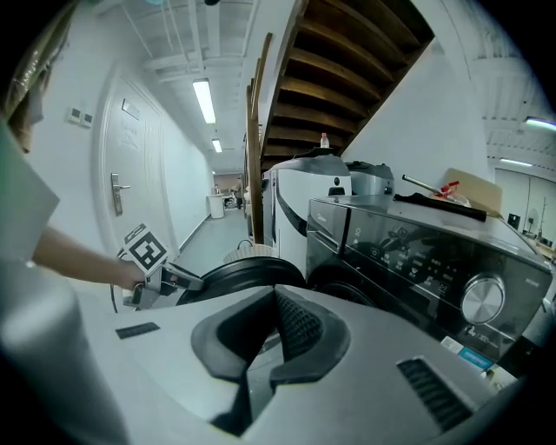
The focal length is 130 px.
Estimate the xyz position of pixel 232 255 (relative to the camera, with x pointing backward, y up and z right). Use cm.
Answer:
(-103.8, -29.1, -36.1)

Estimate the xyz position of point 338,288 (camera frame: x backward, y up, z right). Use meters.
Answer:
(-0.338, -0.199, 0.182)

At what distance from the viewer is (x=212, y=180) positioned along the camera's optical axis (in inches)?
148.15

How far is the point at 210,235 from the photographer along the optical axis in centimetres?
244.5

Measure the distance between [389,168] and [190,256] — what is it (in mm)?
2679

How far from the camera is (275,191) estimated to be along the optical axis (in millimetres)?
924

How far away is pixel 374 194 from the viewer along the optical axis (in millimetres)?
1018

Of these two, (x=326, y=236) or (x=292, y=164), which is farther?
(x=292, y=164)

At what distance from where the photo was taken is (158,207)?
1348mm

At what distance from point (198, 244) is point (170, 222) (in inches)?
26.16

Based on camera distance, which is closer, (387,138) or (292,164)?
(292,164)

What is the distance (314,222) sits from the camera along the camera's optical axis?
430 mm

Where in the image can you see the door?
(234, 273)

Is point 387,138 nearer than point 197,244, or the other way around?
point 387,138

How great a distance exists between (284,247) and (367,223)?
70.6 cm

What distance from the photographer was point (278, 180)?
2.876 feet

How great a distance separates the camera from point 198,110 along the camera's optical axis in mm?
1915

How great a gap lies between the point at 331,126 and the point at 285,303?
182.9 centimetres
